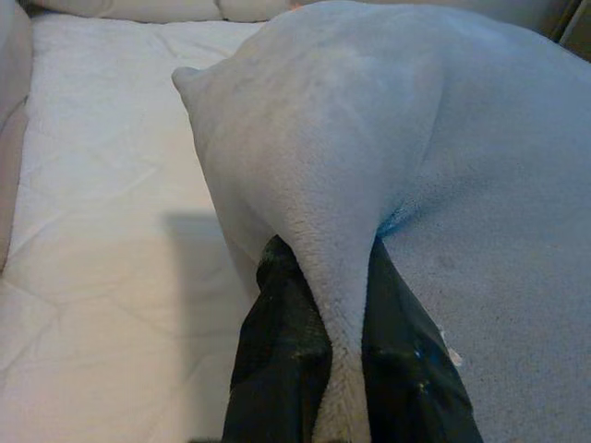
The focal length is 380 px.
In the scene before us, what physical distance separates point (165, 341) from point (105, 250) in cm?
11.7

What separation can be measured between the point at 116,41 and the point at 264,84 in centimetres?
81.3

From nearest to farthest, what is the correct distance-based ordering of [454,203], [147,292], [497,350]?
[497,350] < [454,203] < [147,292]

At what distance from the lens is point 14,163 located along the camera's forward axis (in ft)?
1.388

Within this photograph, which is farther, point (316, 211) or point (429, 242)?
point (429, 242)

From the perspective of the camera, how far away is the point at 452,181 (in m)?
0.109

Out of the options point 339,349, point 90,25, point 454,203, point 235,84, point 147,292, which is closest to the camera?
point 339,349

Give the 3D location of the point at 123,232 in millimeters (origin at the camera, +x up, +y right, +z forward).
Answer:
(-10, -176, 377)

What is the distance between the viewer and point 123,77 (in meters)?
0.654

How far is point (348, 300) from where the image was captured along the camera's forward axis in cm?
6.3

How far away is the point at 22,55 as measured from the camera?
0.575 metres

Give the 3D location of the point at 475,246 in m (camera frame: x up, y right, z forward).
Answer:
(-0.007, 0.049, 0.105)

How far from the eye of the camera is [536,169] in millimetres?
119

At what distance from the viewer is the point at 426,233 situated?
0.103 m

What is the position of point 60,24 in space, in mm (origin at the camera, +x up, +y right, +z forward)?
(424, -512, 805)

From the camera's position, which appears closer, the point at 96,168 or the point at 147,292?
the point at 147,292

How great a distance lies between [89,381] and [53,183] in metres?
0.249

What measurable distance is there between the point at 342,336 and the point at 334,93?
0.058 m

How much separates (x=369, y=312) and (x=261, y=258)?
0.022m

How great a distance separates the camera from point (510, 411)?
0.252 feet

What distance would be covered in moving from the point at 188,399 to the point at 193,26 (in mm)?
908

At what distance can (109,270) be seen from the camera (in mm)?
339
